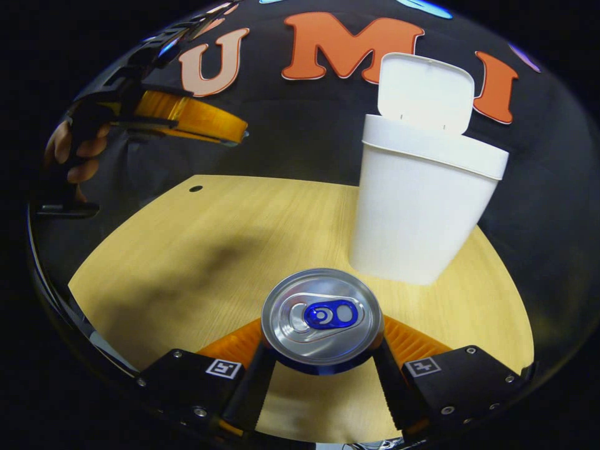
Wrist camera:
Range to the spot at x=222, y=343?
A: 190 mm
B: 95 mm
B

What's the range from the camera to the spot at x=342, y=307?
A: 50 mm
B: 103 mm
B

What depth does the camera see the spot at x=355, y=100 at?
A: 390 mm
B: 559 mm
A

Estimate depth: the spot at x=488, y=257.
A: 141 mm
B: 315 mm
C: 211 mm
B

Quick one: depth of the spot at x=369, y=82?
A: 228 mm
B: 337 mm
B

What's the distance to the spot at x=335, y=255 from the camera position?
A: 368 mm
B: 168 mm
A

